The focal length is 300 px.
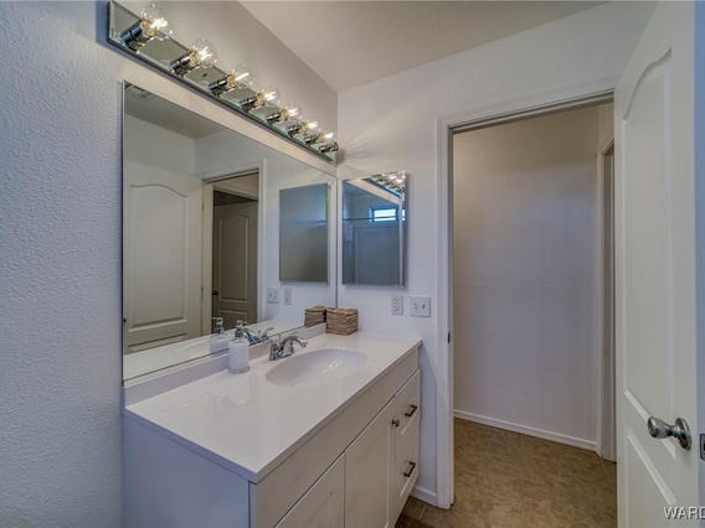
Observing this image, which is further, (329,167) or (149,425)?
(329,167)

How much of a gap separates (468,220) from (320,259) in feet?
4.41

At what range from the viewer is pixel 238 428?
0.76m

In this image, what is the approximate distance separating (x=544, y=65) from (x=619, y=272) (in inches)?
39.1

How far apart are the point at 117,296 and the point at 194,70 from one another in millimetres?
826

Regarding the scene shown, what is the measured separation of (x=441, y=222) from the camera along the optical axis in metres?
1.61

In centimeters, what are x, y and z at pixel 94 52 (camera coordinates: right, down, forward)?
(-72, -59, 80)

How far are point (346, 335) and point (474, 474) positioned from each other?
45.8 inches

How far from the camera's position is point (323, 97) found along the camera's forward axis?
5.92 ft

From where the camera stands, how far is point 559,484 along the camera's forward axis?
5.88 ft

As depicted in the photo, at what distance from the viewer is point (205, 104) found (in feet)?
3.65

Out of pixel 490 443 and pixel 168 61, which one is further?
pixel 490 443

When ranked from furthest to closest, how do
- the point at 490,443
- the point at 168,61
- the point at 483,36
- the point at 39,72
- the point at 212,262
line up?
the point at 490,443
the point at 483,36
the point at 212,262
the point at 168,61
the point at 39,72

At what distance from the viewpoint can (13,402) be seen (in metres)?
0.66

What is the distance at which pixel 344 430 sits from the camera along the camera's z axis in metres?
0.93

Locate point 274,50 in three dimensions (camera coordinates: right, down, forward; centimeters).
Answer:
(-38, -105, 145)

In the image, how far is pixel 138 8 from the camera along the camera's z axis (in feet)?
2.95

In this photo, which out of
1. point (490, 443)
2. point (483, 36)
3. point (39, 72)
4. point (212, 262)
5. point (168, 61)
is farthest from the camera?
point (490, 443)

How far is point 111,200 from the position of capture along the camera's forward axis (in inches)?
33.0

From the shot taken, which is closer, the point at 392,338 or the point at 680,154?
the point at 680,154

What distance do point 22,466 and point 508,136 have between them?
2.95 meters

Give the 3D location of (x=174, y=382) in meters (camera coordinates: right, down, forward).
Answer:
(-0.59, 0.39, 0.96)

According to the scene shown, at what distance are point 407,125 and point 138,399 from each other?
1745mm
